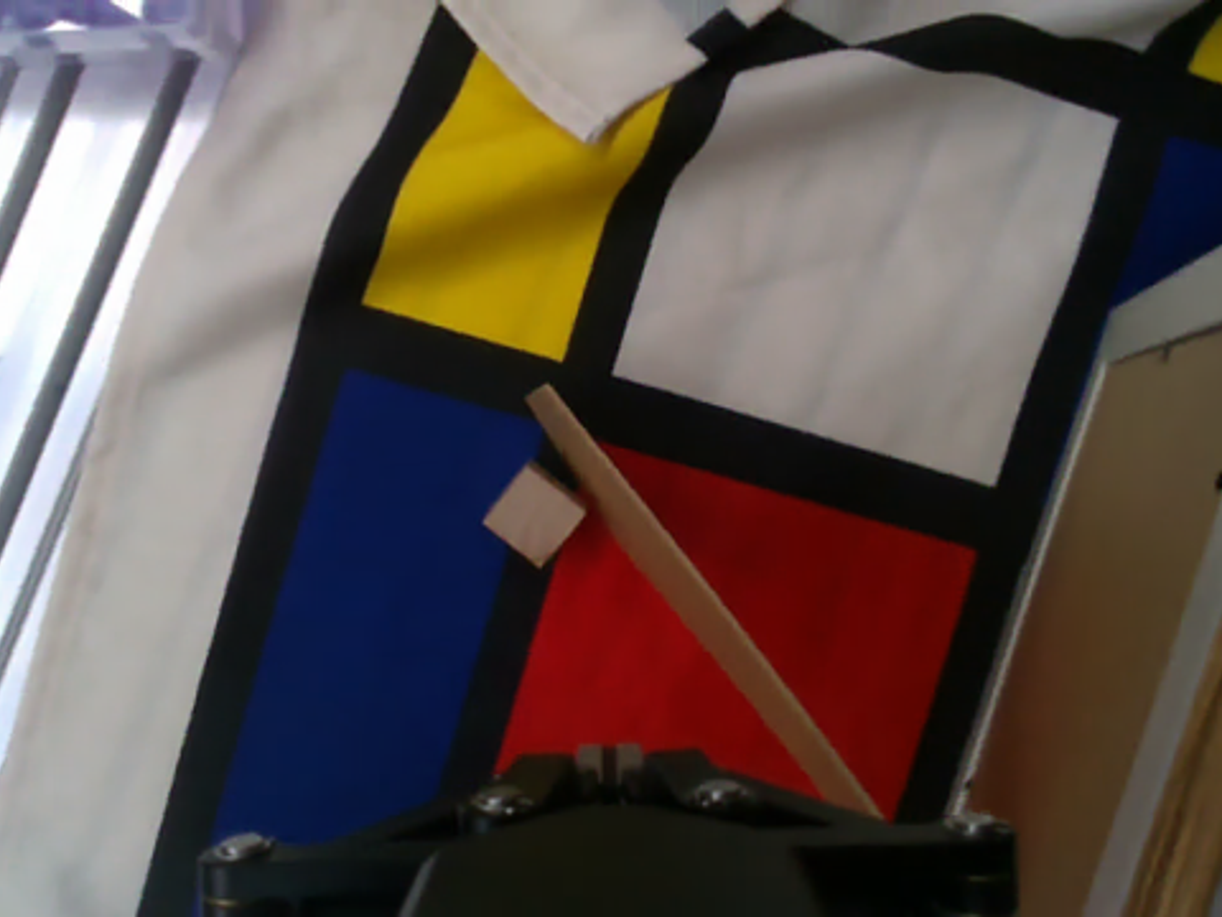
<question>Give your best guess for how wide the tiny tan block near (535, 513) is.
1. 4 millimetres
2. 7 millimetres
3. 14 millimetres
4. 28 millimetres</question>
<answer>4. 28 millimetres</answer>
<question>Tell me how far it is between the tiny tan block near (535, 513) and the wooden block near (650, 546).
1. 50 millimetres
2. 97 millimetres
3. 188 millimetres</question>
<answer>1. 50 millimetres</answer>
